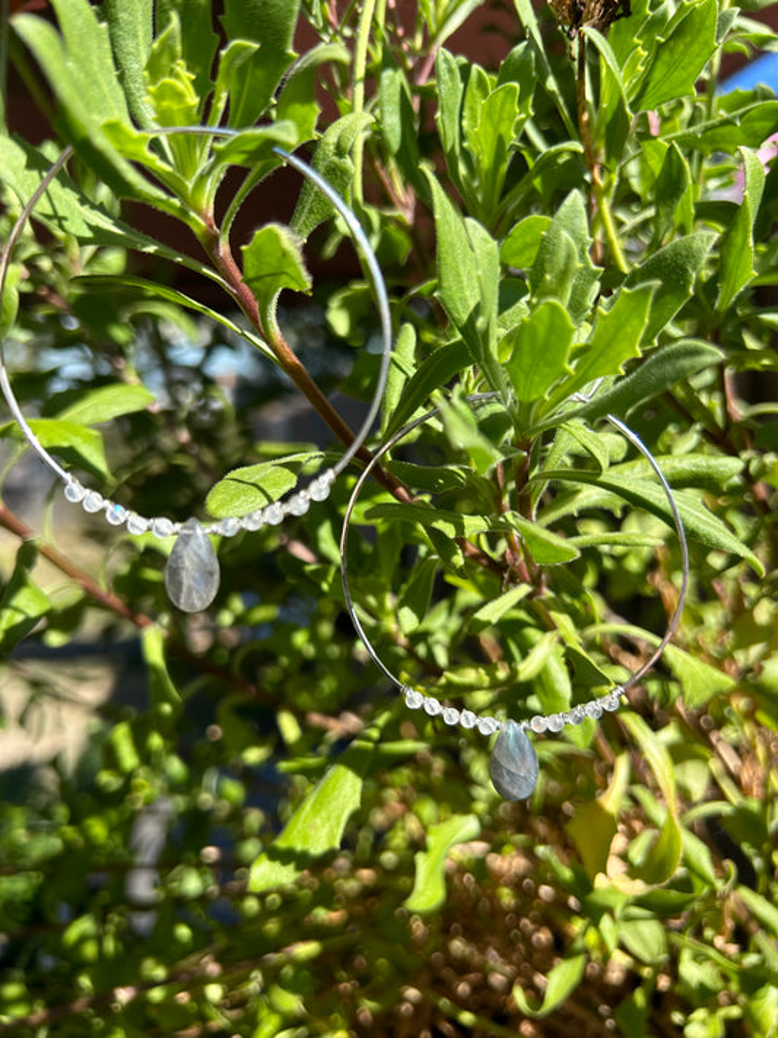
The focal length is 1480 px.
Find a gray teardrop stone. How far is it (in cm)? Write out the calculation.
Position in the image: (191, 570)
Endpoints: (191, 612), (193, 519)
Span in pixels = √((193 − 191)² + (612 − 519)²) = 93 px
True span ≈ 1.1 cm
Depth = focal length × true span ÷ span in pixels = 1480 × 1.1 ÷ 93 = 17.5 cm
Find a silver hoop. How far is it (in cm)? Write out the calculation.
Position in the image: (515, 732)
Endpoints: (492, 393), (521, 799)
Span in pixels = √((521 − 492)² + (799 − 393)²) = 407 px
True span ≈ 5.1 cm
Depth = focal length × true span ÷ span in pixels = 1480 × 5.1 ÷ 407 = 18.5 cm
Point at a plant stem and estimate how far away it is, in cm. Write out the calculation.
Position in the image: (291, 358)
Endpoints: (203, 241), (405, 501)
Span in pixels = √((405 − 203)² + (501 − 241)²) = 329 px
True span ≈ 3.8 cm
Depth = focal length × true span ÷ span in pixels = 1480 × 3.8 ÷ 329 = 17.1 cm
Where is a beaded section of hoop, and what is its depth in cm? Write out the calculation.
Position in the image: (216, 527)
Endpoints: (70, 501), (327, 495)
Span in pixels = √((327 − 70)² + (501 − 495)²) = 257 px
True span ≈ 3.1 cm
Depth = focal length × true span ÷ span in pixels = 1480 × 3.1 ÷ 257 = 17.9 cm
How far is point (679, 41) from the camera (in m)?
0.182
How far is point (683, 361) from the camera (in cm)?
15.3
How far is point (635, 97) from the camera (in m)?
0.191
